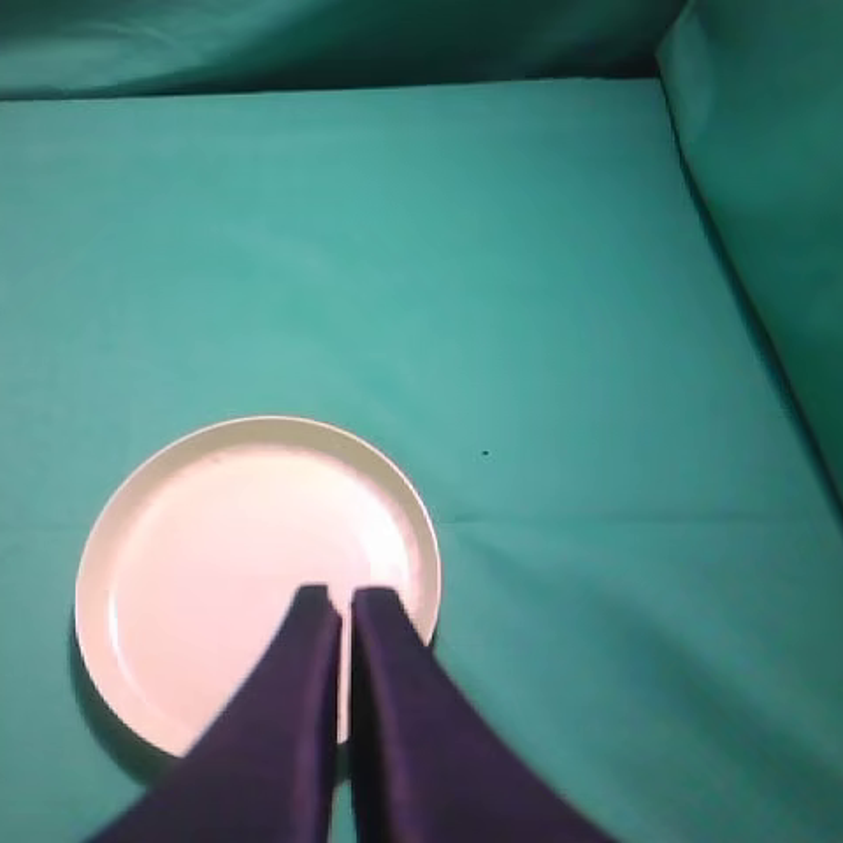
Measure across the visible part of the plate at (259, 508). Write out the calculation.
Actual size ≈ 18.5 cm
Edges: (75, 598), (439, 566)
Apparent size = √((439 - 75)² + (598 - 566)²) = 365 px
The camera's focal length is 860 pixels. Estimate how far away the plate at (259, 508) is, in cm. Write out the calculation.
Distance from the camera = focal length × actual size / apparent size = 860 × 18.5 / 365 = 43.6 cm
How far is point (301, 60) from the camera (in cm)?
65.0
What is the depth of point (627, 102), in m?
0.62
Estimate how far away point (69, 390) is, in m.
0.53
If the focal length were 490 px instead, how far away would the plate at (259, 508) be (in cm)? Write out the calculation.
Distance from the camera = focal length × actual size / apparent size = 490 × 18.5 / 365 = 24.8 cm
